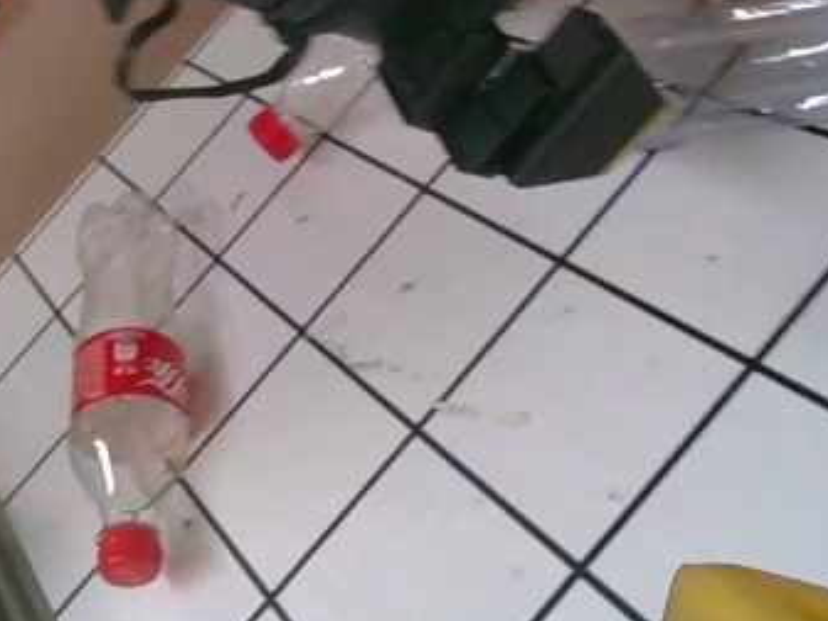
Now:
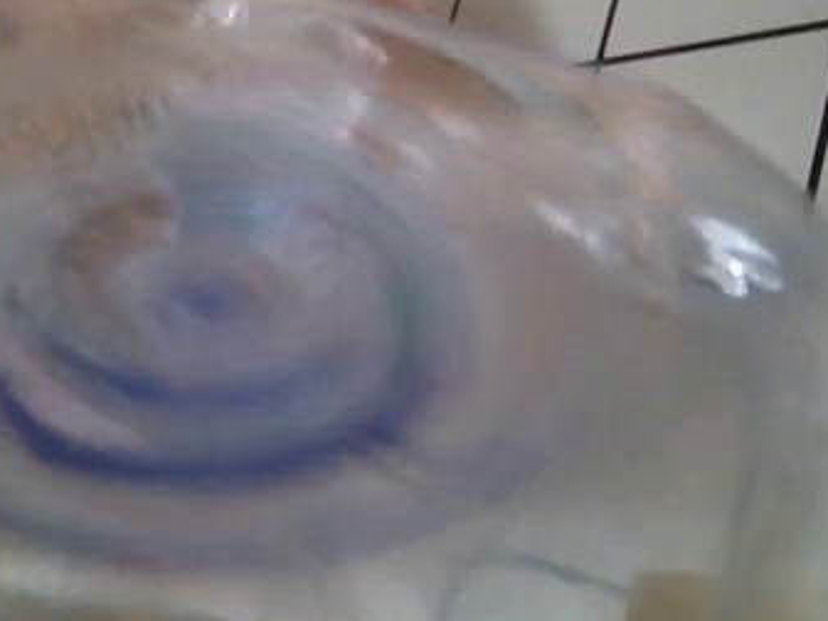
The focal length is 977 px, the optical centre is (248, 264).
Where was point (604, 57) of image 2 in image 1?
out of view
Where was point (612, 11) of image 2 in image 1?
out of view
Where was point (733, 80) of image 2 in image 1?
out of view
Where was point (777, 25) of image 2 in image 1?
out of view
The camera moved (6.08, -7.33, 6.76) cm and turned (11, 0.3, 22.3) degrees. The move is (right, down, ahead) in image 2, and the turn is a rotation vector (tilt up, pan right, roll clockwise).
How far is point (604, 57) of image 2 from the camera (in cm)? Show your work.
In image 1: out of view, so can't triangulate
Depth ~ 40.6 cm
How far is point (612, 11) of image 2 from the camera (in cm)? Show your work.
In image 1: out of view, so can't triangulate
Depth ~ 41.3 cm
